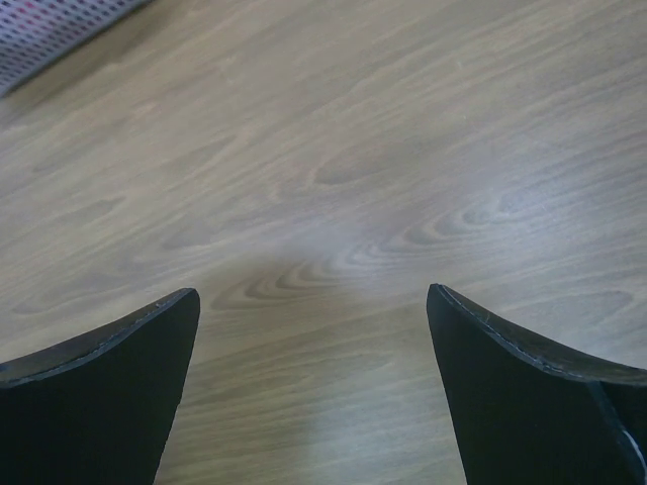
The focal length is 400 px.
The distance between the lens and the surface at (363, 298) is 29.0cm.
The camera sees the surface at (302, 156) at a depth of 32.1cm.
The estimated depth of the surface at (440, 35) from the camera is 29.1cm.
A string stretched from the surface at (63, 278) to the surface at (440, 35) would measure 41.8cm.
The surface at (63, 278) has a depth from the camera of 40.8cm.
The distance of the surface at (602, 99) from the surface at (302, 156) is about 20.7cm.
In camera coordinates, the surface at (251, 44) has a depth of 35.3cm.
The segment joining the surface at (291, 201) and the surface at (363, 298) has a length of 9.6cm.
